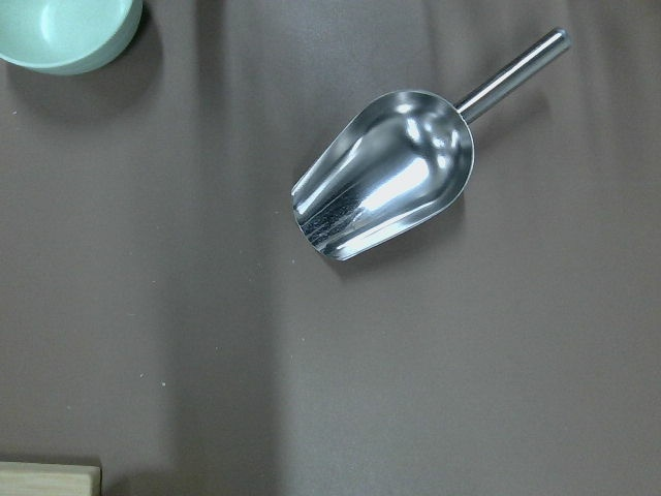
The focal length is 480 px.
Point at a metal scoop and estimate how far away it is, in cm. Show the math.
Position in the image: (398, 165)
Endpoints: (393, 93), (470, 170)
Span in pixels = sqrt((470 - 393)**2 + (170 - 93)**2) = 109 px
Physical span ~ 8.2 cm
Distance = focal length * physical span / span in pixels = 480 * 8.2 / 109 = 36.1 cm
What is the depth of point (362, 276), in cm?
38.7
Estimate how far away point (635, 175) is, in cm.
38.6
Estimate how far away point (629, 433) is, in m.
0.371
